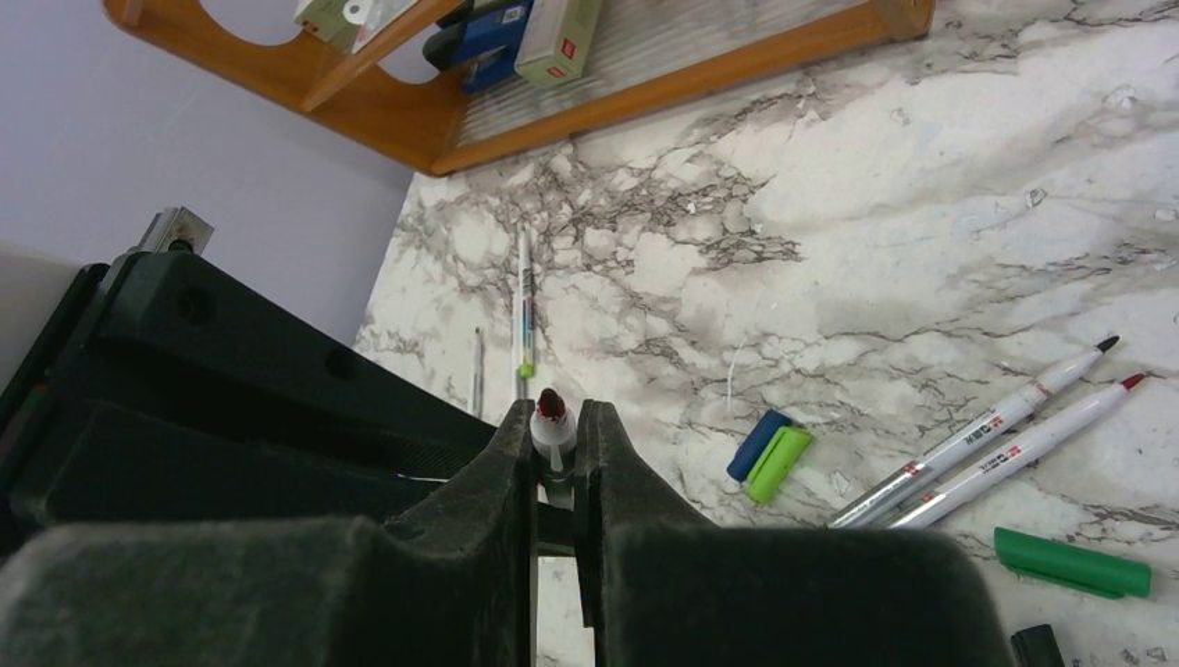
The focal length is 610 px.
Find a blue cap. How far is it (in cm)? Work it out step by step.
Position in the image: (758, 442)
Endpoints: (730, 476), (782, 414)
Span in pixels = sqrt((782 - 730)^2 + (476 - 414)^2) = 81 px
Physical span: about 4.1 cm
Depth = focal length * physical span / span in pixels = 610 * 4.1 / 81 = 30.9 cm
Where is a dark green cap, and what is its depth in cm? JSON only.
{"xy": [1071, 563], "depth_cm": 20.1}
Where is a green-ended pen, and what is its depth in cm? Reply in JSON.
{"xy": [523, 298], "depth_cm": 48.4}
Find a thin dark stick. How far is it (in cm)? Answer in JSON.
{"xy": [477, 367], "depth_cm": 51.3}
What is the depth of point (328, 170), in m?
0.704
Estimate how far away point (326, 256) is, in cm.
72.1
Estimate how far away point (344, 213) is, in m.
0.725
